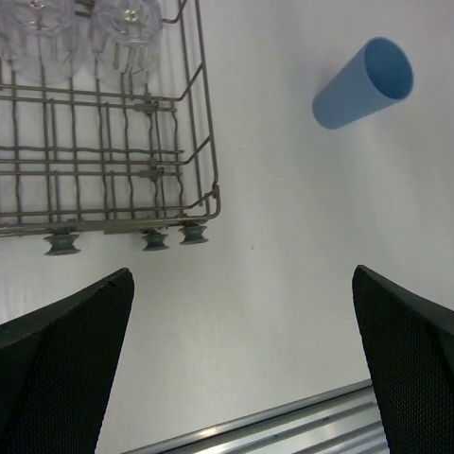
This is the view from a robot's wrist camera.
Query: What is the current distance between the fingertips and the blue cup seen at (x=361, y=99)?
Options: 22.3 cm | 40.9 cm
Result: 40.9 cm
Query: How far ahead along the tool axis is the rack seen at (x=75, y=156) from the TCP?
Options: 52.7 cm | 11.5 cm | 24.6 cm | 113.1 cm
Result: 24.6 cm
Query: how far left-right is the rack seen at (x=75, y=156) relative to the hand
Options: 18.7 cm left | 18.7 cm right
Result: 18.7 cm left
